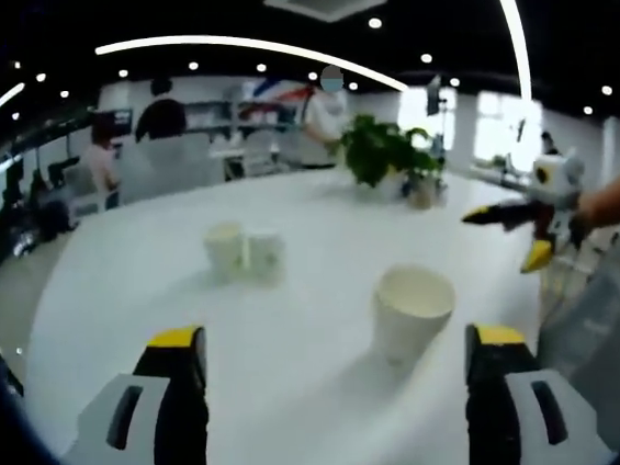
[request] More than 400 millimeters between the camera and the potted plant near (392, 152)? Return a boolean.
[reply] true
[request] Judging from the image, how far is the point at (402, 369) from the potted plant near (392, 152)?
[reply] about 637 millimeters
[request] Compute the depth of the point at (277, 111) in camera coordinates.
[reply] about 5084 millimeters
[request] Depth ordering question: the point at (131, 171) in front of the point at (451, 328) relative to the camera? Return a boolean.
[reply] false
